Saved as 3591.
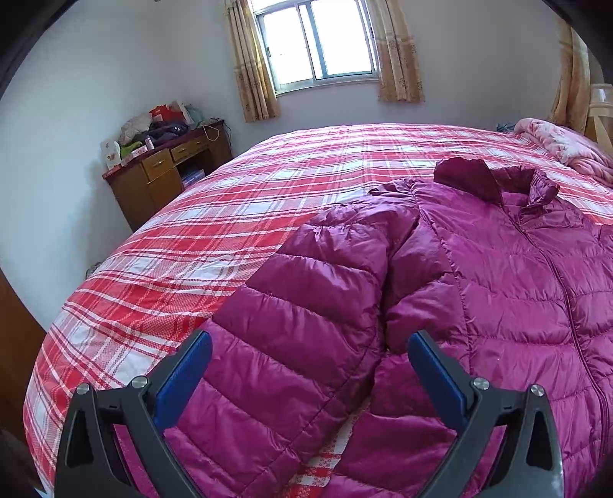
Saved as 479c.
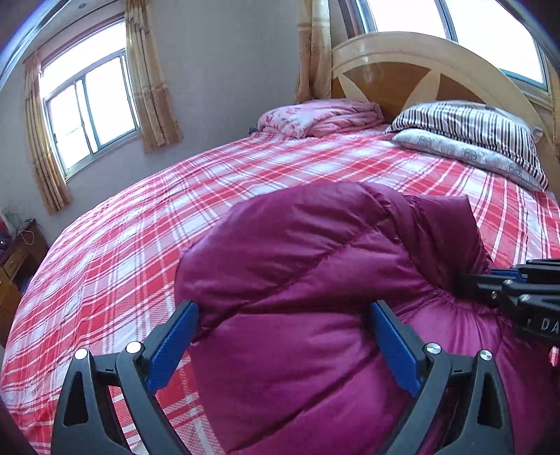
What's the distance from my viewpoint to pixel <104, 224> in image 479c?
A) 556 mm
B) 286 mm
A) 556 mm
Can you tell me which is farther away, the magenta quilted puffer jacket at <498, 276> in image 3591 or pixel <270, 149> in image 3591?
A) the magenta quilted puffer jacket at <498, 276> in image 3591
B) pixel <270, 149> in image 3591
B) pixel <270, 149> in image 3591
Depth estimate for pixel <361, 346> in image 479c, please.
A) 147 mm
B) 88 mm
B) 88 mm
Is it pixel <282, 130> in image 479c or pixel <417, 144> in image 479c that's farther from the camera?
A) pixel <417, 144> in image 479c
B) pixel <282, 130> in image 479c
B) pixel <282, 130> in image 479c
